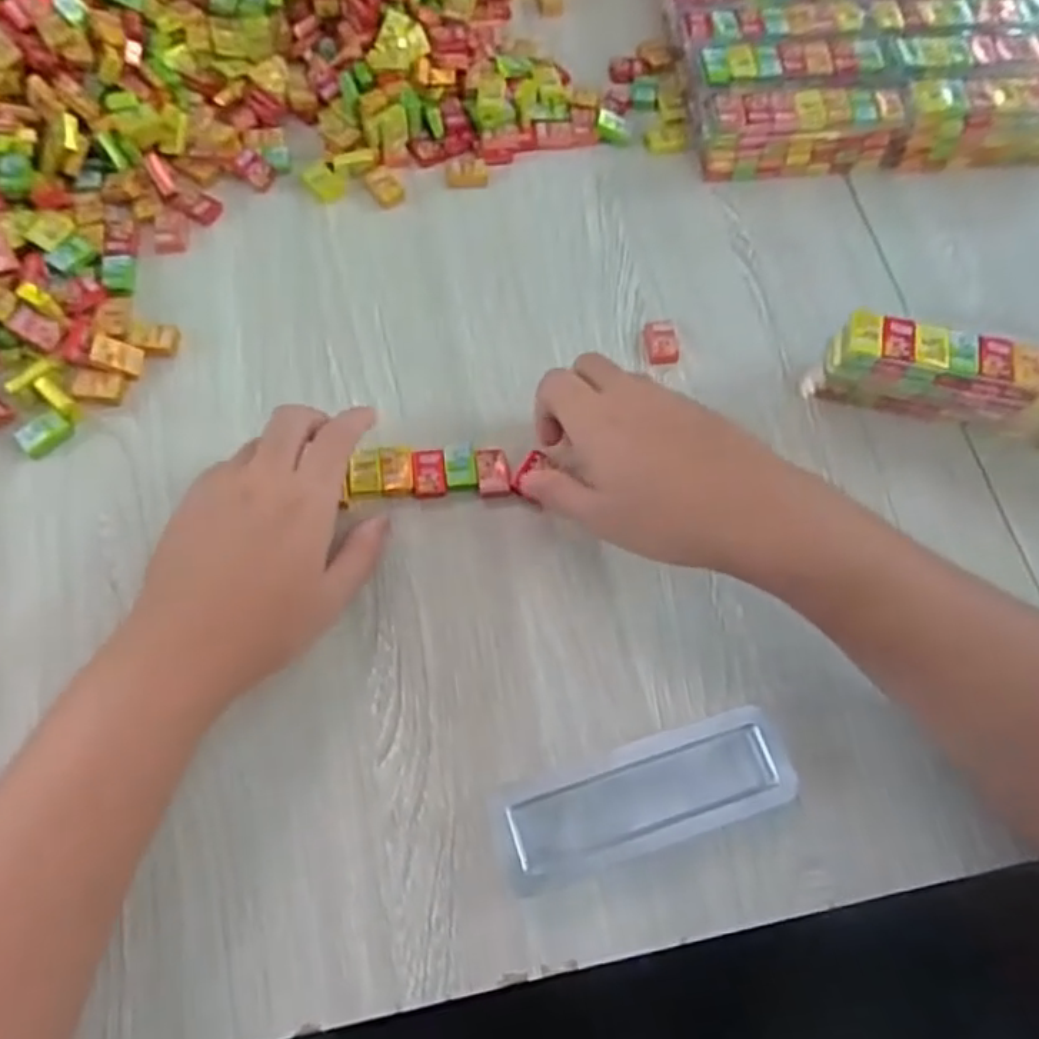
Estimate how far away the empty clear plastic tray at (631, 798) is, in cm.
38.7
